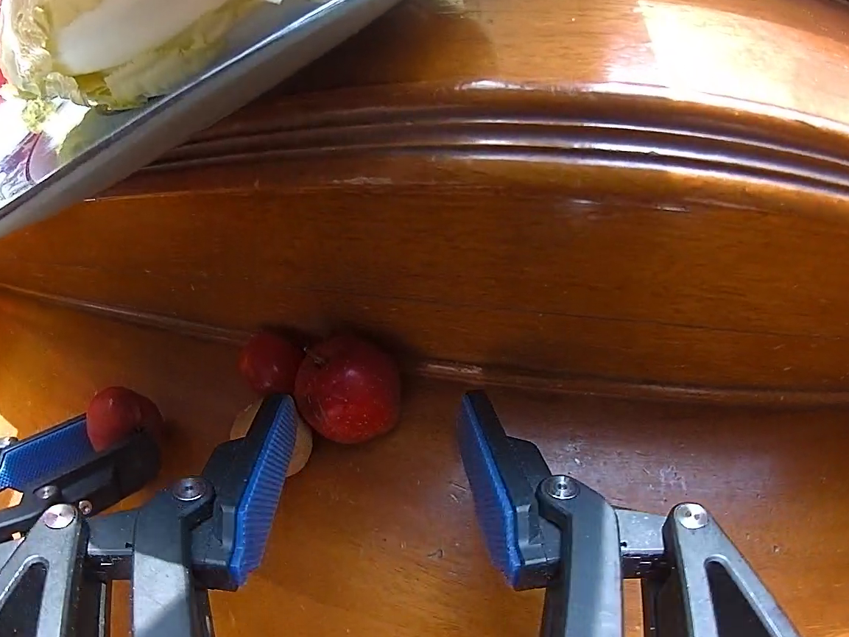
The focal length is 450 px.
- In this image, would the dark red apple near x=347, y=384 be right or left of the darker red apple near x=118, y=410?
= right
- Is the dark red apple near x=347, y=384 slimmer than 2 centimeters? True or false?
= False
